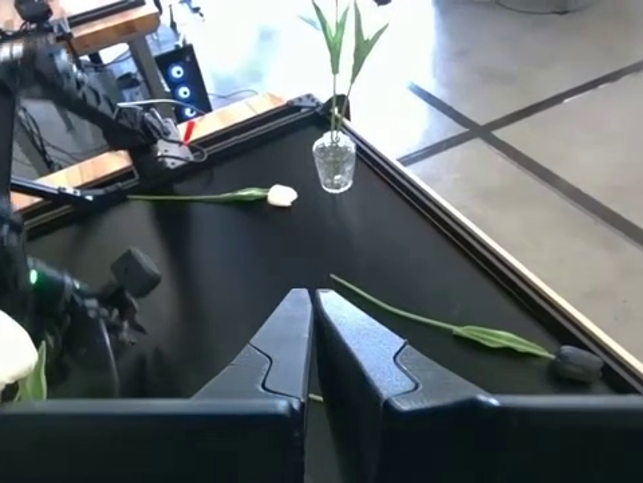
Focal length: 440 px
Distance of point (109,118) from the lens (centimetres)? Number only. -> 63.0
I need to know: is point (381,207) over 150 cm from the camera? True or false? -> False.
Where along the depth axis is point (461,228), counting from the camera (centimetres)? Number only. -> 66.0
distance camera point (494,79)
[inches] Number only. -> 97.3
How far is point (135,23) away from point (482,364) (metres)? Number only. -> 1.598
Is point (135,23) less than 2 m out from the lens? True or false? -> True.
